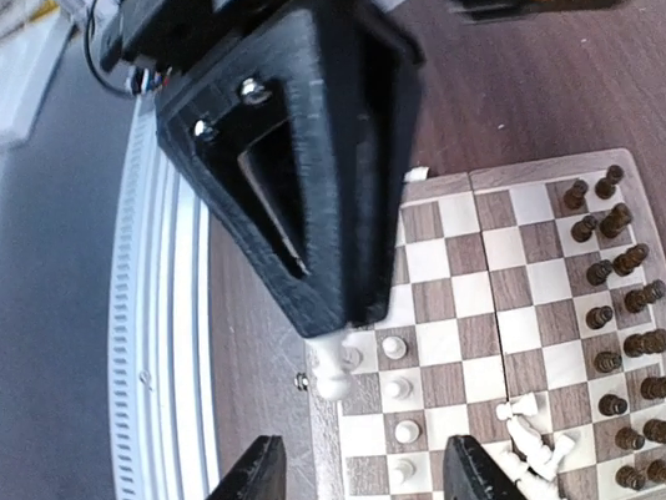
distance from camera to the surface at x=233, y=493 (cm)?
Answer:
about 7.0 cm
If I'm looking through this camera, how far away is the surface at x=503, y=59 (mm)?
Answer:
about 368 mm
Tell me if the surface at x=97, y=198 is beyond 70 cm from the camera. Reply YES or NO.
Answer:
NO
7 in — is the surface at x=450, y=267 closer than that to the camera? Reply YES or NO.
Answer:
NO
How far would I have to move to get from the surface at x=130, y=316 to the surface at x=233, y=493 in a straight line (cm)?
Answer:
about 37.8 cm
